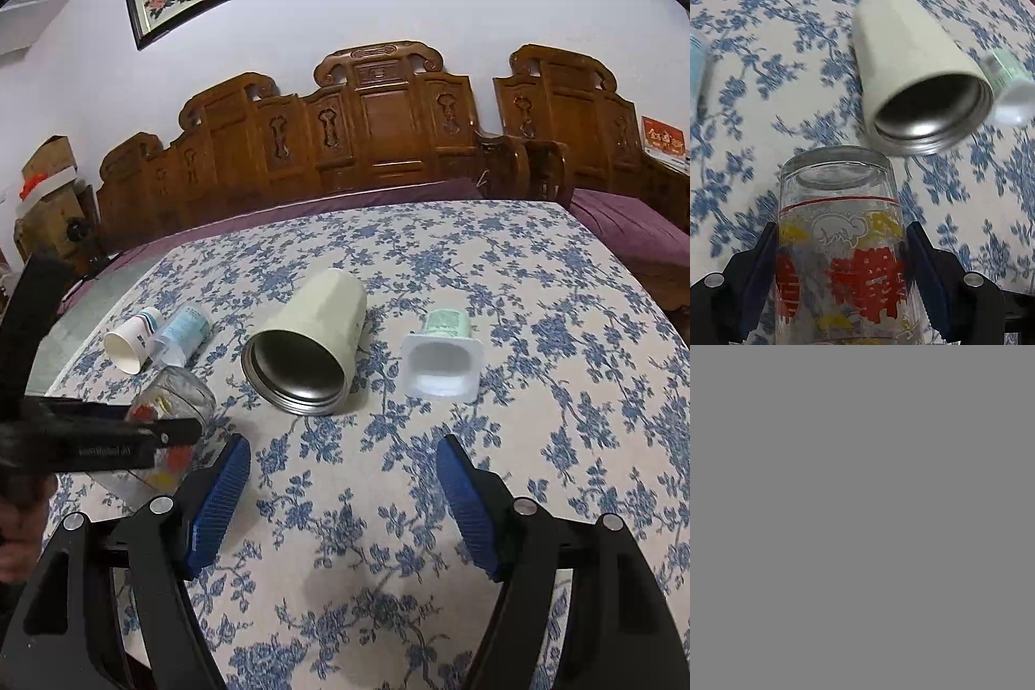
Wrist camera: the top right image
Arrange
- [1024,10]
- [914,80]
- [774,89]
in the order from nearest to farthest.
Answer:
[914,80], [774,89], [1024,10]

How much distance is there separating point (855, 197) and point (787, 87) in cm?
16.5

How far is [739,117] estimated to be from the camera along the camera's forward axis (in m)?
0.20

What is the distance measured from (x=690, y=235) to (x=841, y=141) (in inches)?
5.36

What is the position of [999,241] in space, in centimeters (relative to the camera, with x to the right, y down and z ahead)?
(11.4, 5.8, 20.1)

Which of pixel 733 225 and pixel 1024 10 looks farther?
pixel 1024 10

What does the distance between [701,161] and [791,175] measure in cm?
12.4

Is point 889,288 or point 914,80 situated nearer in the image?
point 889,288

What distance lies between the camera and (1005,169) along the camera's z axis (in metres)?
0.23

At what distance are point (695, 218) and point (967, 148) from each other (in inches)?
9.05

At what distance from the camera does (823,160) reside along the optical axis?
105 mm

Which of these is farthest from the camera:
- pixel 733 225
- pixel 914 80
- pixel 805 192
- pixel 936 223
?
pixel 936 223

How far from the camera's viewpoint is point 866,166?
106mm

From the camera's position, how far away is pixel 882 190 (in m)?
0.10

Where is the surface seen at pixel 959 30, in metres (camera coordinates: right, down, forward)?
(0.132, -0.185, 0.306)

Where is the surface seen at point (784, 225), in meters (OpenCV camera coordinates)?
(-0.029, 0.020, 0.099)

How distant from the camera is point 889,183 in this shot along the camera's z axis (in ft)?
0.36

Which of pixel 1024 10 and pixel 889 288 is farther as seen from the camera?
pixel 1024 10

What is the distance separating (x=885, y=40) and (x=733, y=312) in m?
0.17

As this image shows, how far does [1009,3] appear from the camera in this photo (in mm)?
393

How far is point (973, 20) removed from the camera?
327 millimetres

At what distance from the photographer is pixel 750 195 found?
0.597 feet

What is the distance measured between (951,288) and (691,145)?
0.21 meters
